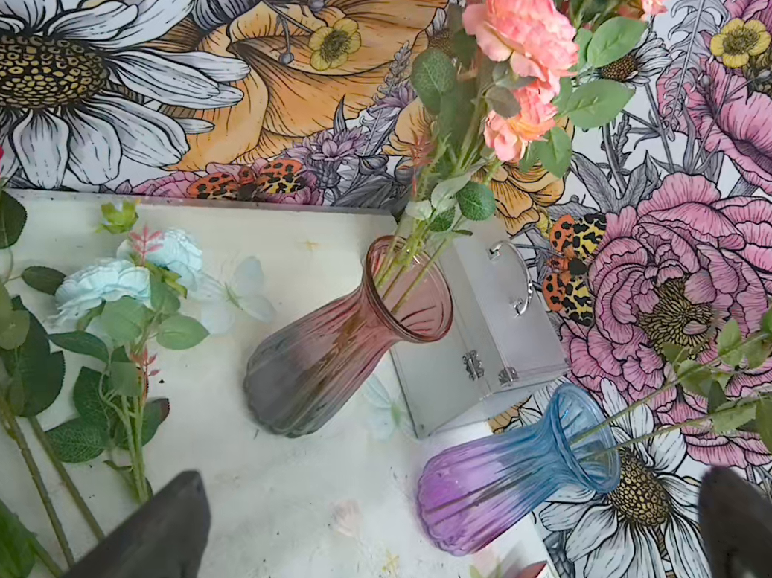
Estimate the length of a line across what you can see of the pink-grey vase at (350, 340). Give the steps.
Physical size ≈ 23.4 cm
Edge pixels: (258, 423), (435, 265)
Apparent size = √((435 - 258)² + (423 - 265)²) = 237 px
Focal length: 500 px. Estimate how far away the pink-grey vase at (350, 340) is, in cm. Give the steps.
Distance from the camera = focal length · physical size / apparent size = 500 · 23.4 / 237 = 49.4 cm
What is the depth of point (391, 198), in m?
0.88
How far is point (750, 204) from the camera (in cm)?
63.1
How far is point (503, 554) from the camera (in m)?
0.64
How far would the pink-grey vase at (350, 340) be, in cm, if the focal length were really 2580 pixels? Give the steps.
Distance from the camera = focal length · physical size / apparent size = 2580 · 23.4 / 237 = 254.7 cm
